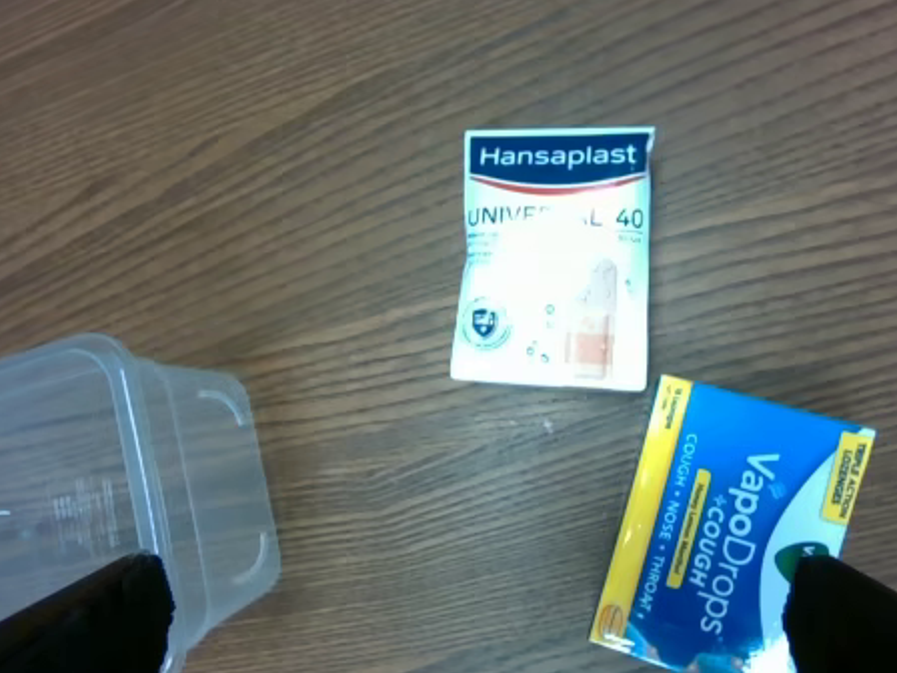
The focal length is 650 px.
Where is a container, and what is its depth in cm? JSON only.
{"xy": [67, 457], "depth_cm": 35.1}
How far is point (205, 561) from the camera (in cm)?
24.4
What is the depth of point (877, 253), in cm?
27.0
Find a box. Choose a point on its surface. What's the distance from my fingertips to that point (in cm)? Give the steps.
Where the fingertips would meet: at (467, 592), depth ≈ 9.5 cm
Box: at (751, 465), depth ≈ 24.8 cm
Ahead = object depth - fingertip depth = 24.8 - 9.5 = 15.3 cm
Right of the fingertips ≈ 10.9 cm
Down from the fingertips ≈ 0.8 cm
Total distance = sqrt(ahead^2 + right^2 + down^2) = sqrt(15.3^2 + 10.9^2 + 0.8^2) = 18.8 cm
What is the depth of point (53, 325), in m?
0.361
